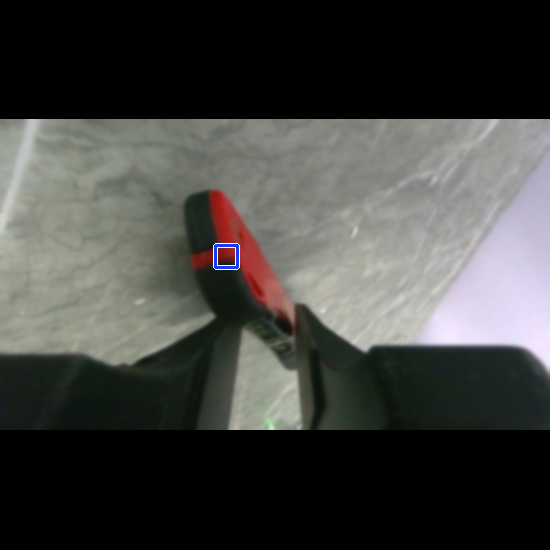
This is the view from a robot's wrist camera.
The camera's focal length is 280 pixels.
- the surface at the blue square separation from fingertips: 68 mm
